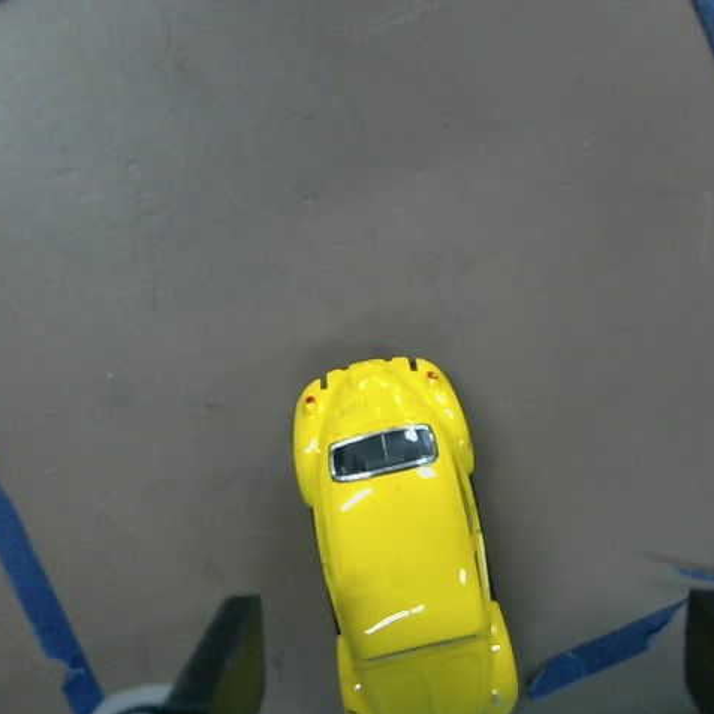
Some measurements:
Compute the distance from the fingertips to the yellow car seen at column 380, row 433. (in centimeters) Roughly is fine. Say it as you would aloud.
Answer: five centimetres
